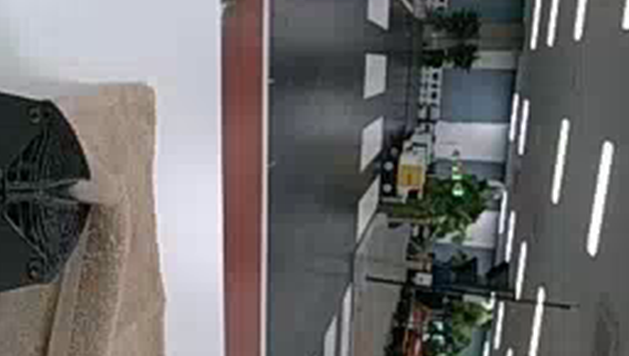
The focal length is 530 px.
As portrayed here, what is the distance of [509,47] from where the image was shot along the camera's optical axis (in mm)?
13906

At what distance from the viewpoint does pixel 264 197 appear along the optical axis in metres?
3.341

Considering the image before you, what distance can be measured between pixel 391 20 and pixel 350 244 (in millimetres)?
4086

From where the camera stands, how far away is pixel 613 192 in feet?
18.987

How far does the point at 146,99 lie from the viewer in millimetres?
435

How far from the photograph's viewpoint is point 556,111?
9035mm

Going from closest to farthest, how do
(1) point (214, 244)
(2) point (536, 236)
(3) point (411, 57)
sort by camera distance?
(1) point (214, 244) < (2) point (536, 236) < (3) point (411, 57)

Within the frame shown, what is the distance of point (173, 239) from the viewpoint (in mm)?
534

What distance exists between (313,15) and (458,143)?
11171 millimetres

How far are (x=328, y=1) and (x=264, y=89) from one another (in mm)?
1770

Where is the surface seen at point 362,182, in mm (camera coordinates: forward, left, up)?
(7082, -608, -68)

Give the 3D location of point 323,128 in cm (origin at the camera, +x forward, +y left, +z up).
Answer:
(475.3, -6.4, 43.2)

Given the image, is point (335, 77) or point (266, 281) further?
point (335, 77)

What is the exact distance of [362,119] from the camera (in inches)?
263.79

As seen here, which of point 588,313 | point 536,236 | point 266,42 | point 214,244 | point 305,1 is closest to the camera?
point 214,244

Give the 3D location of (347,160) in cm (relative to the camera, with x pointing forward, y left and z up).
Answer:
(596.5, -35.0, 18.8)

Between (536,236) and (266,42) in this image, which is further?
(536,236)

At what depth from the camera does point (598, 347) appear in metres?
5.630

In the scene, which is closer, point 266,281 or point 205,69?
point 205,69

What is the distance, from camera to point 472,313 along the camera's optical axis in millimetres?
13203

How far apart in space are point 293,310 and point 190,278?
3770 millimetres

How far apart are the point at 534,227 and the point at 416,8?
5.367 metres

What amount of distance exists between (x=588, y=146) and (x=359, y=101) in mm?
2921
